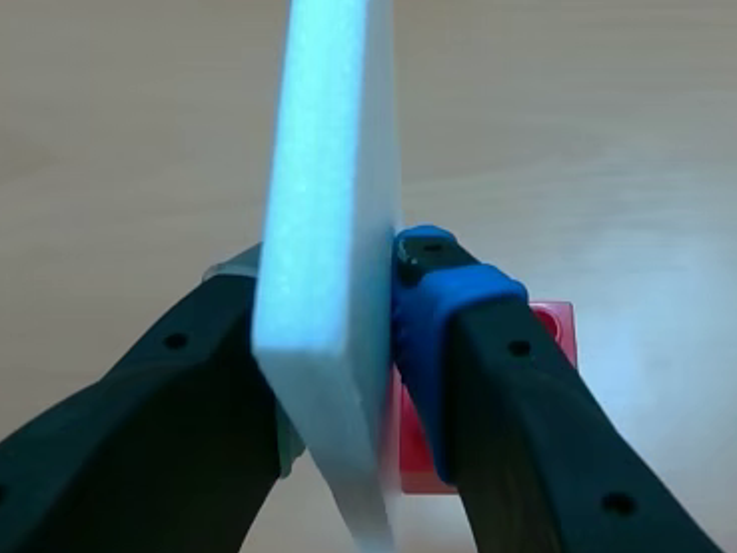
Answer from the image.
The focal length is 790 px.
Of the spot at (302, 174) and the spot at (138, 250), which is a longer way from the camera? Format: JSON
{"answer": "spot at (138, 250)"}
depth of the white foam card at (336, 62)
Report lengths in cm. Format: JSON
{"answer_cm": 7.7}
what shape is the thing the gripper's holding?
a flat, rectangular slab
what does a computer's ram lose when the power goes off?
the data stored in it
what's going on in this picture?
a dark two-fingered gripper is holding a pale, flat slab above a light surface, with a red object partly hidden behind it.
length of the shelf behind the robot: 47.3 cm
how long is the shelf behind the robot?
the shelf behind the robot is 47.3 cm long.
